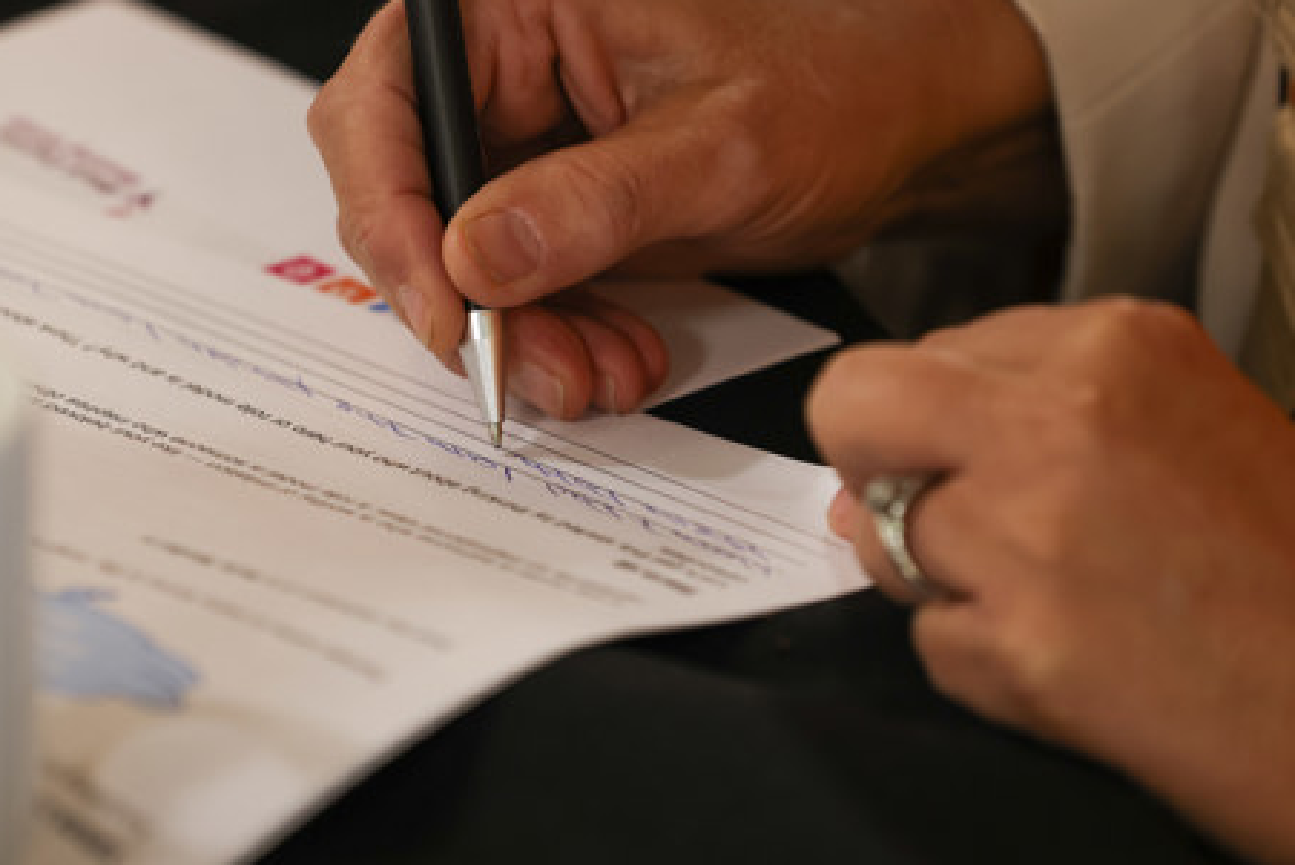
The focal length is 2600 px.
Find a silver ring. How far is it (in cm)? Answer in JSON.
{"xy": [894, 527], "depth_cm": 42.5}
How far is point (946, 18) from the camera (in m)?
0.585
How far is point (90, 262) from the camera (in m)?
0.532
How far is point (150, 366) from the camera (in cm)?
49.3
